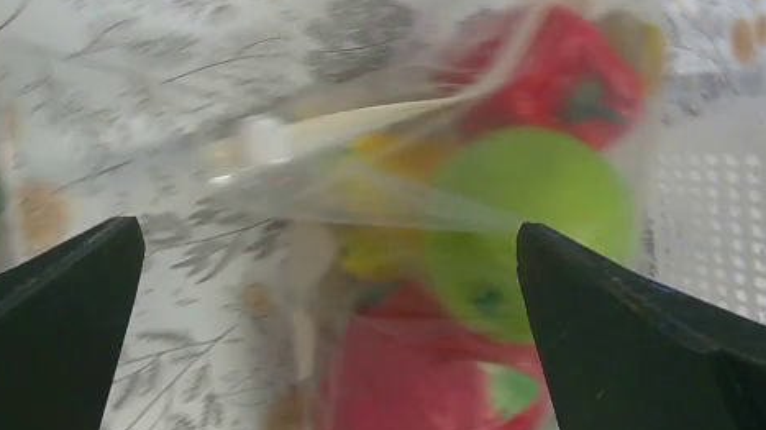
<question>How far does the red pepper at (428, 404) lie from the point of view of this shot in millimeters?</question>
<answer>253 mm, roughly.</answer>
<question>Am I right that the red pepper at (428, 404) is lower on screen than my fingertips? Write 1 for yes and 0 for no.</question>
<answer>1.</answer>
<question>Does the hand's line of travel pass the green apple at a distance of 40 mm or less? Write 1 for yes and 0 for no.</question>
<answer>0</answer>
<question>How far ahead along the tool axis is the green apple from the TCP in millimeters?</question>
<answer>It's 55 mm.</answer>
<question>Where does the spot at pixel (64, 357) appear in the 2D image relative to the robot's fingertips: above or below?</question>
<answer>In the 2D image, the spot at pixel (64, 357) is below the robot's fingertips.</answer>
